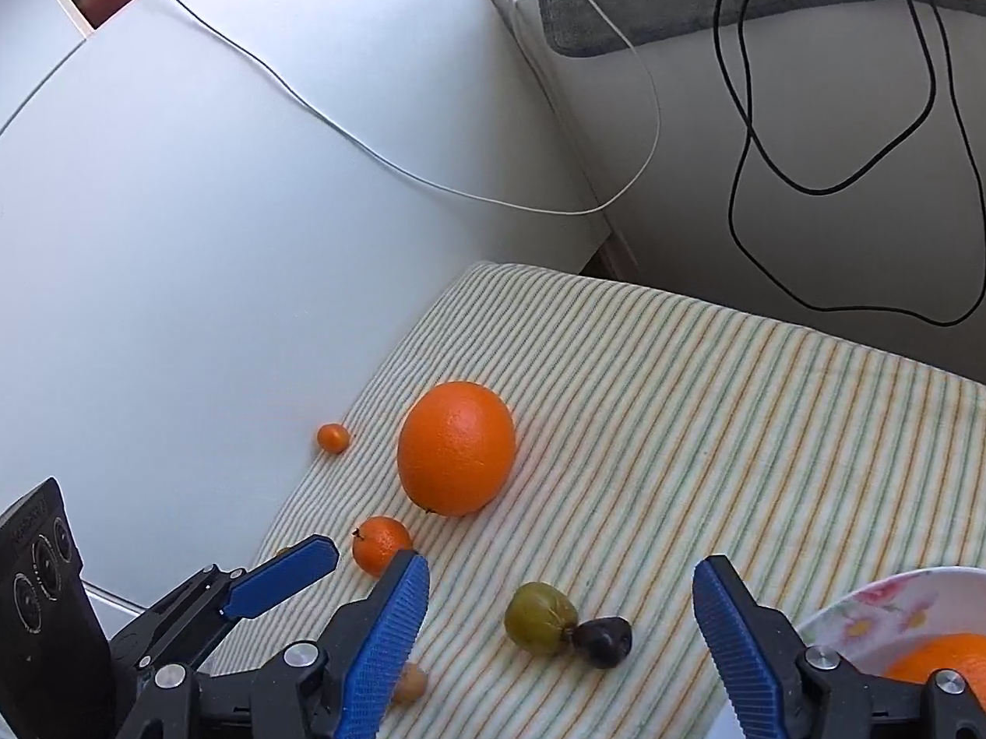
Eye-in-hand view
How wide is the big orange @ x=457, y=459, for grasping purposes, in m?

Close to 0.064 meters.

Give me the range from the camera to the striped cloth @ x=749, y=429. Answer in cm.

That's 22.4 centimeters.

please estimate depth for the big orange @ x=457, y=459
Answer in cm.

It's roughly 24.0 centimeters from the lens.

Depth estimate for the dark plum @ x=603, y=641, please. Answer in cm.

It's 18.5 centimeters away.

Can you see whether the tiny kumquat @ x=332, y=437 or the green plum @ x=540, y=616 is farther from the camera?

That would be the tiny kumquat.

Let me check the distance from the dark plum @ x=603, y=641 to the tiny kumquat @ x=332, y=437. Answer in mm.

Roughly 268 millimeters in a straight line.

